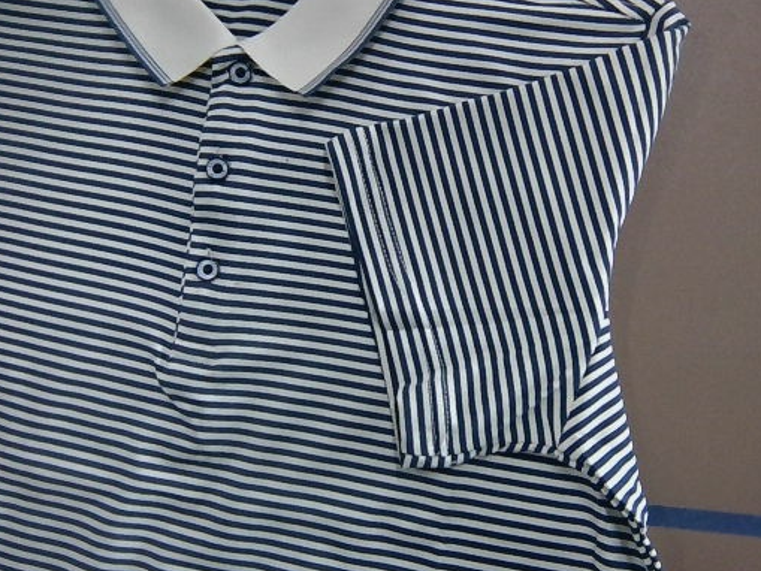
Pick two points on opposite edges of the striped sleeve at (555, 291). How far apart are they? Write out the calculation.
Physical size ≈ 17.2 cm
Endpoints: (509, 89), (592, 449)
Size in the image = √((592 − 509)² + (449 − 89)²) = 369 px
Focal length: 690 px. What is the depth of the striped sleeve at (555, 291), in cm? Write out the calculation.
Depth = focal length × physical size ÷ size in the image = 690 × 17.2 ÷ 369 = 32.2 cm
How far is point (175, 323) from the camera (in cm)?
34.1
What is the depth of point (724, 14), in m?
0.33
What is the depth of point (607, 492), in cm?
30.4
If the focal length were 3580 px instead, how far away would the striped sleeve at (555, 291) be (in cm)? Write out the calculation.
Depth = focal length × physical size ÷ size in the image = 3580 × 17.2 ÷ 369 = 166.9 cm
